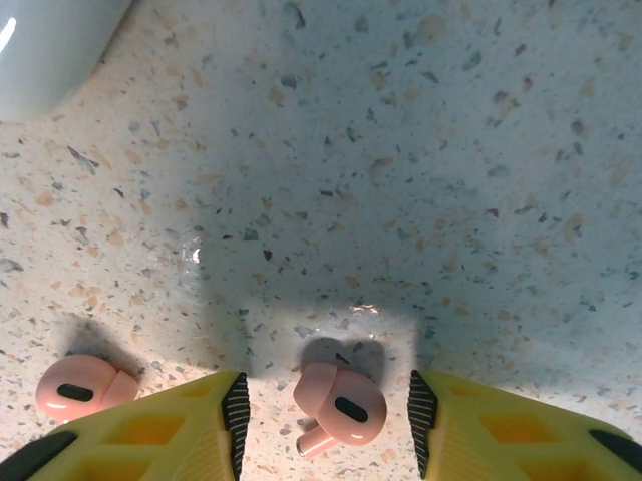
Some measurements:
Query: Under 54 millimetres from the camera, the point at [261, 345]? Yes or no?
Result: No.
Query: Please compute the straight-line distance between the salmon earbud at [341, 403] and the point at [603, 86]. Answer in mm. Use a full sentence.
Result: The actual distance between the salmon earbud at [341, 403] and the point at [603, 86] is close to 79 millimetres.
Query: How much is the distance from the point at [166, 334] to the point at [546, 174]? Answer in mm. Use a full sentence.
Result: The estimated distance from the point at [546, 174] to the point at [166, 334] is 91 millimetres.
